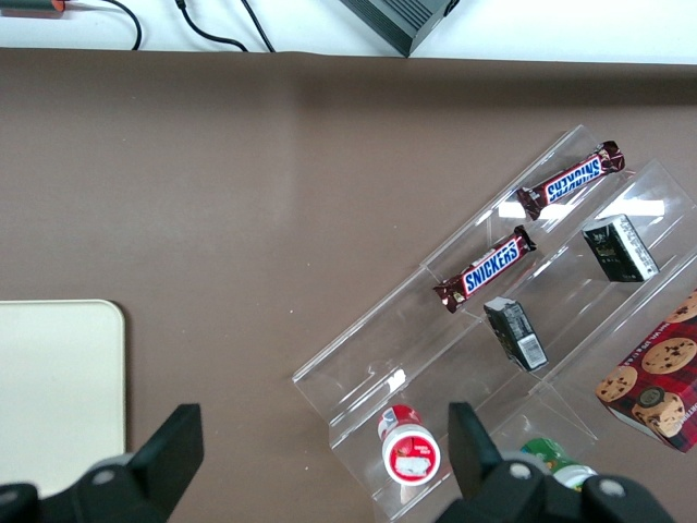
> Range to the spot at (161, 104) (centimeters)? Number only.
59.7
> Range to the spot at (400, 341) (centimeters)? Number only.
59.4
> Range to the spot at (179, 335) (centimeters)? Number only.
59.4
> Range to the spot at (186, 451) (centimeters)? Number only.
12.8
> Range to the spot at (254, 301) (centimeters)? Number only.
59.5
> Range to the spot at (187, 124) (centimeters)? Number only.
59.7
